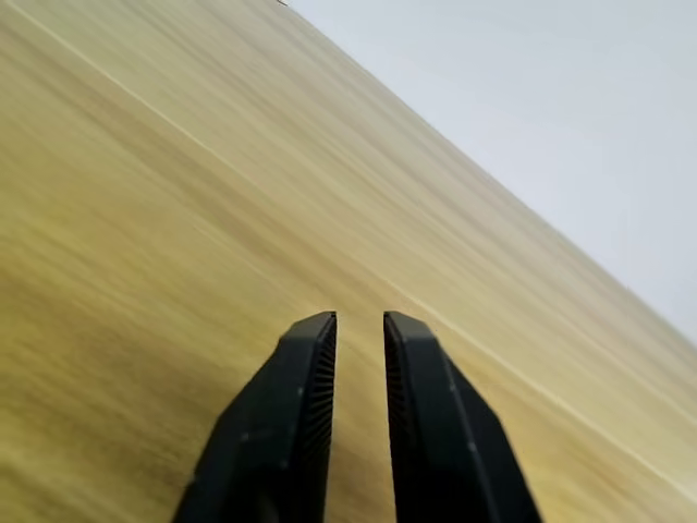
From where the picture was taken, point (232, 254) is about 13.7 cm away.
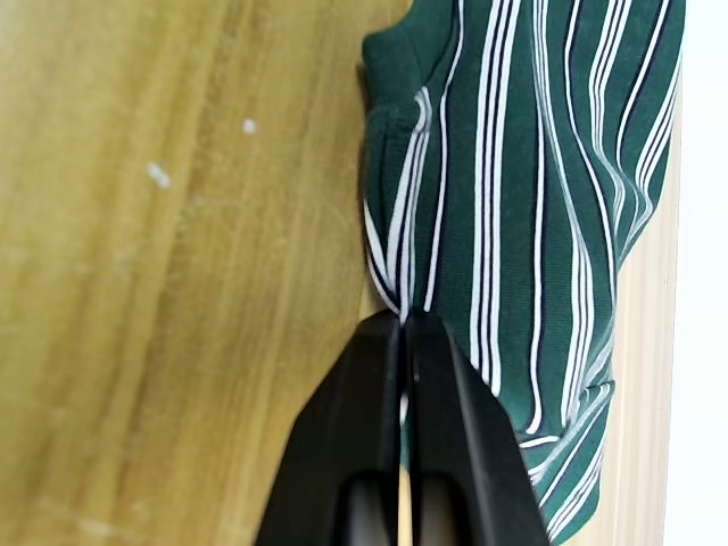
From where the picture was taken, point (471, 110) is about 11.3 cm away.
